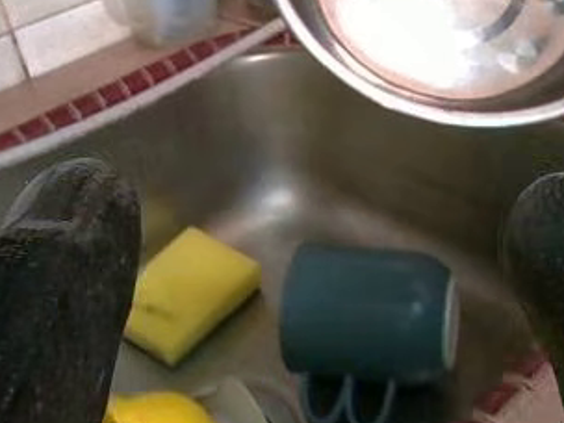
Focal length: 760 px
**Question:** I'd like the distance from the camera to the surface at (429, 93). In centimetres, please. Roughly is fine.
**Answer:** It's roughly 27 centimeters from the lens.

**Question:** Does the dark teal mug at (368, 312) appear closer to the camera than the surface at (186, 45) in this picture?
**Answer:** yes

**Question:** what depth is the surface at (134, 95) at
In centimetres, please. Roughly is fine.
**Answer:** 49 centimeters, roughly.

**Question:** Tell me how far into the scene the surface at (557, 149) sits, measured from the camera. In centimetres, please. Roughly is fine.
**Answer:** Depth: 41 centimeters.

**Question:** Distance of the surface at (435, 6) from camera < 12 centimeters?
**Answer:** no

